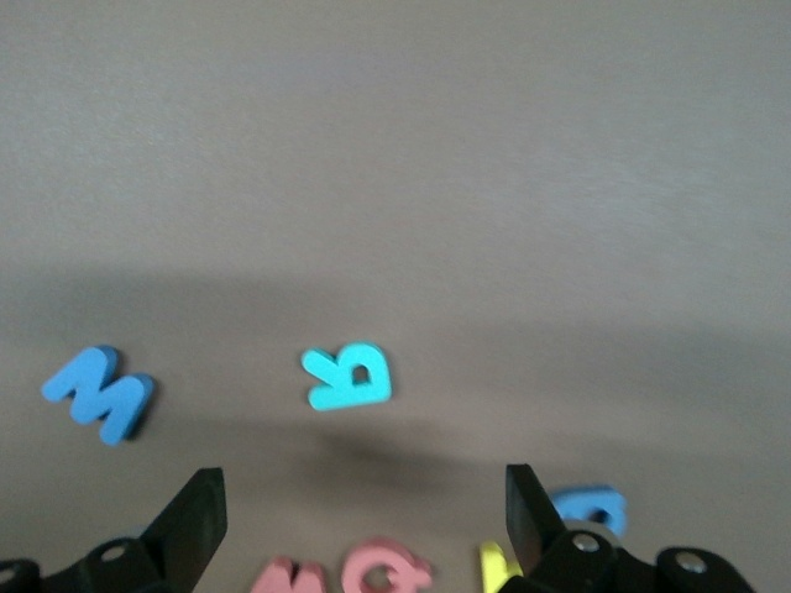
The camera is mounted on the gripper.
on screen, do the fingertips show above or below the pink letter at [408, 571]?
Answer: above
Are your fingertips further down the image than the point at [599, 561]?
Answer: no
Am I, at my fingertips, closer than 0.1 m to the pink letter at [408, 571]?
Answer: yes
